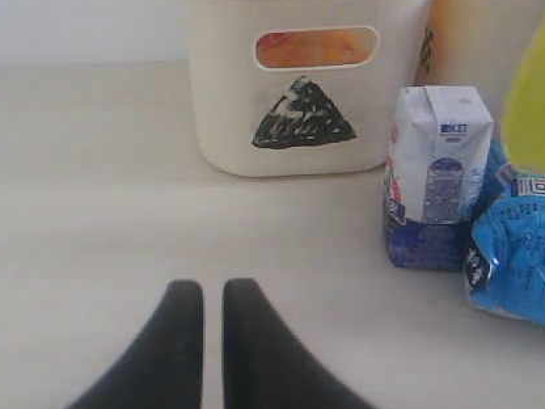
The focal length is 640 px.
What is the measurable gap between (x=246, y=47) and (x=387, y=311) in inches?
7.25

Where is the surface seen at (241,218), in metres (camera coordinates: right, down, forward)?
(-0.021, 0.010, 0.449)

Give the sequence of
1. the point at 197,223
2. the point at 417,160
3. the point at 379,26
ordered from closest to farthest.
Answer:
1. the point at 417,160
2. the point at 379,26
3. the point at 197,223

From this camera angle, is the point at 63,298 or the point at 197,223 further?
the point at 197,223

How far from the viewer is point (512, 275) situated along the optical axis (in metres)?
0.336

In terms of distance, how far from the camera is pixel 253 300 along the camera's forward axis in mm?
108

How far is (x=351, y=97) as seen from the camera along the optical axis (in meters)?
0.444

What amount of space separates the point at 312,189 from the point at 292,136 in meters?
0.044

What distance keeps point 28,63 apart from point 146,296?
394 millimetres

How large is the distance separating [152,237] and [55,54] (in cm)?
33.0

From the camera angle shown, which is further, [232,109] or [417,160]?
[232,109]

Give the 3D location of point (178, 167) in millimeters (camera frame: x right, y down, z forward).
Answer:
(-74, -29, 504)

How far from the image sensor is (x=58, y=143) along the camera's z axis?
53.4 cm

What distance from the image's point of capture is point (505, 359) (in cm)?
35.2

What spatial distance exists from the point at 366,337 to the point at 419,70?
0.241 metres

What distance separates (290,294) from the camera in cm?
38.7

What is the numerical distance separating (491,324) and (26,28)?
521mm

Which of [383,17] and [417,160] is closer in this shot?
[417,160]

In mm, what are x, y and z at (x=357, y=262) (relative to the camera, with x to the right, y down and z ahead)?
(52, 36, 413)

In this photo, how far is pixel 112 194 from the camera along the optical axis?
471mm

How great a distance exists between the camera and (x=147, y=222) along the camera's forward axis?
0.444 m

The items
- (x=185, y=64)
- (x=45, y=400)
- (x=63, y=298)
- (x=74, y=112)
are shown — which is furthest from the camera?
(x=185, y=64)

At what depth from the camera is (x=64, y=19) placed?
2.097ft
